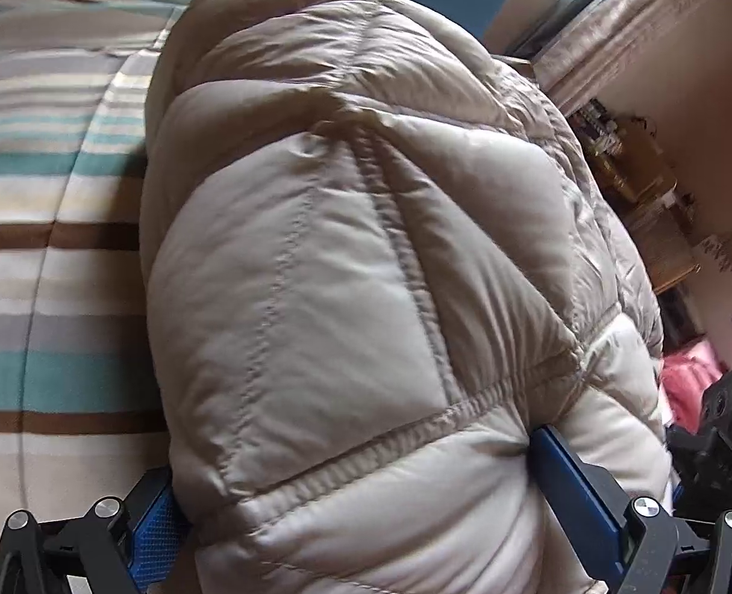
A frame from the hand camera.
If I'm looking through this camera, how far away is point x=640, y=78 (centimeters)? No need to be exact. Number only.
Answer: 125
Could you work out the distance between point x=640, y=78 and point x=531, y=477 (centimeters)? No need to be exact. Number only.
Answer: 212
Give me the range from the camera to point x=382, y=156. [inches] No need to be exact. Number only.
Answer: 3
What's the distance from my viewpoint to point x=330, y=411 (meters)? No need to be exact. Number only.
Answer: 0.06
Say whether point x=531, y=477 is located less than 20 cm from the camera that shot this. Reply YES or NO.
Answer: YES
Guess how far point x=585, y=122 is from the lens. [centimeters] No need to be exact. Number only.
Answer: 125
